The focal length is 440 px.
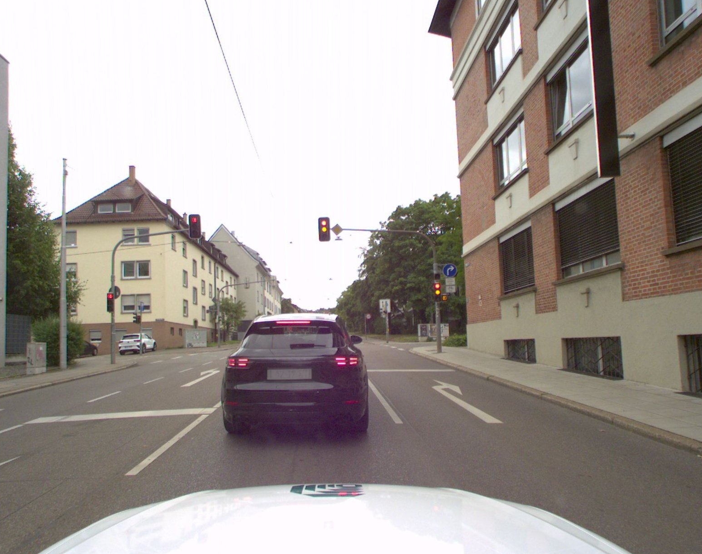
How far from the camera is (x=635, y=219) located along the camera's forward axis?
9600 millimetres

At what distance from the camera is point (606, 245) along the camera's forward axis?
35.3 feet

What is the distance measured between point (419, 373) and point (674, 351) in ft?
20.0

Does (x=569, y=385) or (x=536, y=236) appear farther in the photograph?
(x=536, y=236)

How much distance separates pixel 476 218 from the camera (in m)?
19.0

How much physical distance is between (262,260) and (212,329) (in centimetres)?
3325

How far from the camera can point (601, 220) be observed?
10930mm

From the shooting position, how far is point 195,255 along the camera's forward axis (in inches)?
1821

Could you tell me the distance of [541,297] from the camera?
13.5 metres

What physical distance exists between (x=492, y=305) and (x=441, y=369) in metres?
4.52

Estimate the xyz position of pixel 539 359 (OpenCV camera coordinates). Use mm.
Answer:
(5593, 2495, 13453)

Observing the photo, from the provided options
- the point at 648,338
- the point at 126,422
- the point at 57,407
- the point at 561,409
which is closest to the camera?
the point at 126,422

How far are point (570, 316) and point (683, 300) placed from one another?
3.63m

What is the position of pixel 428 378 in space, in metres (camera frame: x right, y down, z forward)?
(2.03, 2.71, 11.74)

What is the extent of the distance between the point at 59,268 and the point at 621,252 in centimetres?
2158

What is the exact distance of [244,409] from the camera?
5.22 metres

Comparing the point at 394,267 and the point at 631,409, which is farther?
the point at 394,267

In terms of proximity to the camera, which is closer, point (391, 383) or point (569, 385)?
point (569, 385)

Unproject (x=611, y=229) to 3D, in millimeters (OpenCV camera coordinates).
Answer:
(5847, -999, 10550)

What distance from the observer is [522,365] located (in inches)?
517

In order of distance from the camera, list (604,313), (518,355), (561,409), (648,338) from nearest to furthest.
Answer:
(561,409) < (648,338) < (604,313) < (518,355)

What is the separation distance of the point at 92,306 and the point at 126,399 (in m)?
31.9

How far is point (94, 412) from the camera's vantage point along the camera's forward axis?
774 cm
